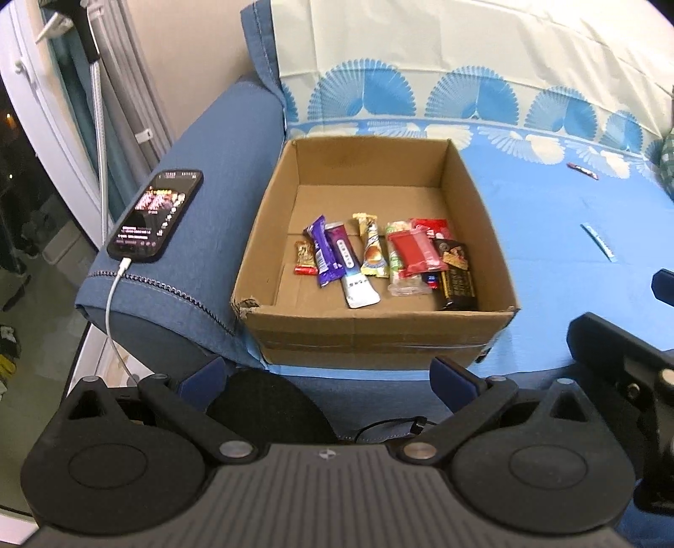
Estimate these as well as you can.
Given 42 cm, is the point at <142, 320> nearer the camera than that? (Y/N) Y
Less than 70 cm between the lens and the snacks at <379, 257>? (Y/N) Y
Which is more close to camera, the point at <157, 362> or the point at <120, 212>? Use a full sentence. In the depth comparison of the point at <157, 362> and the point at <120, 212>, the closer one is the point at <157, 362>.
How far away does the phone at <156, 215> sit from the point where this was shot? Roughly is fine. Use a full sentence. The z-distance from the camera to the phone at <156, 215> is 33 cm.
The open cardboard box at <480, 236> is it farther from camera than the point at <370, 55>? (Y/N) N
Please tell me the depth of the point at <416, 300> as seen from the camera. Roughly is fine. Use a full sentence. The distance between the lens and the point at <416, 300> is 40 cm.
